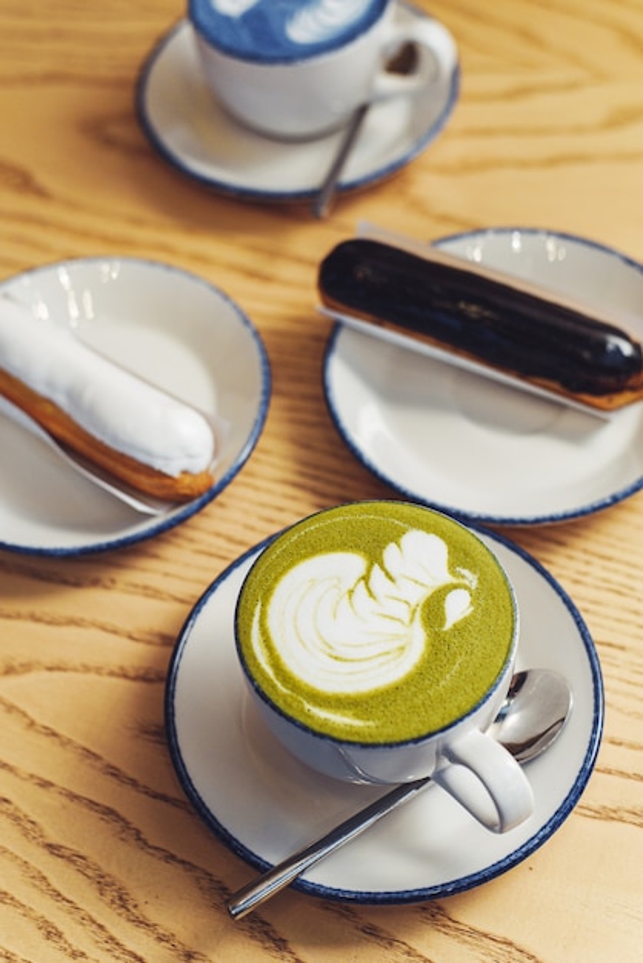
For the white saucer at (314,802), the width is 14 centimetres.
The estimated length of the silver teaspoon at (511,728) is 14 centimetres.
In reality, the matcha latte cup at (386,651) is 9 centimetres wide.
